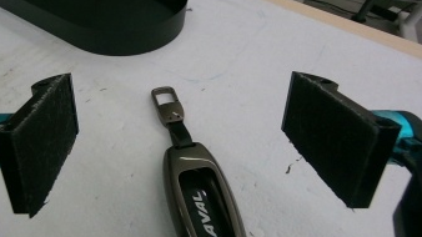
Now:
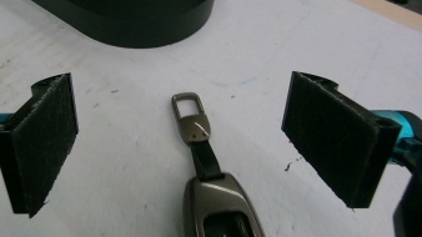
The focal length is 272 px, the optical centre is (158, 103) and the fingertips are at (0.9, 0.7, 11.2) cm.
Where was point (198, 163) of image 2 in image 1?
[174, 137]
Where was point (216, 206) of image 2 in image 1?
[190, 165]
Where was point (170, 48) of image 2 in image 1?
[149, 54]
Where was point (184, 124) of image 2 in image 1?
[162, 110]
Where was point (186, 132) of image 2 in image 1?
[164, 116]
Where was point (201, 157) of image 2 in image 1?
[177, 133]
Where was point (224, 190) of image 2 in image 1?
[195, 155]
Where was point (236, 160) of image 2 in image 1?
[207, 137]
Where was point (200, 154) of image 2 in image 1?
[176, 130]
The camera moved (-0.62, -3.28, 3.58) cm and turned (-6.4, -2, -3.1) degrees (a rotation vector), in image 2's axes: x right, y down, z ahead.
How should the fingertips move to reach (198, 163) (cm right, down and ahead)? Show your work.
Same point in image 1: (174, 137)
Lens distortion: small
Without the rotation = (174, 137) rotated by (6.4, 2, 3.1) degrees = (182, 108)
Parallax in y = 108 - 163 = -55 px
Pixels from centre = 108 - 103 = 5 px
Depth = (focal length × move down - pixels from centre × move ahead) / parallax = (272 × (-3.28) - 5 × 3.58) / (-55) = (-892.16 - 17.9) / (-55) = -910.06 / (-55) = 16.5 cm
Right of the camera = (x - centre x) × depth / focal length = (198 - 158) × 16.5 / 272 = 2.4 cm
Down from the camera = (y - centre y) × depth / focal length = (163 - 103) × 16.5 / 272 = 3.6 cm
From the fingertips = (right, down, depth) - fingertips = (2.4, 3.6, 16.5) - (0.9, 0.7, 11.2) = (1.5, 2.9, 5.3) cm
Is that point where the fingertips would close? no
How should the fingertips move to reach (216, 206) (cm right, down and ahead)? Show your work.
Same point in image 1: (190, 165)
Lens distortion: small
Without the rotation = (190, 165) rotated by (6.4, 2, 3.1) degrees = (196, 136)
Parallax in y = 136 - 206 = -70 px
Pixels from centre = 136 - 103 = 33 px
Depth = (focal length × move down - pixels from centre × move ahead) / parallax = (272 × (-3.28) - 33 × 3.58) / (-70) = (-892.16 - 118.14) / (-70) = -1010.3 / (-70) = 14.4 cm
Right of the camera = (x - centre x) × depth / focal length = (216 - 158) × 14.4 / 272 = 3.1 cm
Down from the camera = (y - centre y) × depth / focal length = (206 - 103) × 14.4 / 272 = 5.5 cm
From the fingertips = (right, down, depth) - fingertips = (3.1, 5.5, 14.4) - (0.9, 0.7, 11.2) = (2.2, 4.8, 3.2) cm
Is that point where the fingertips would close? no
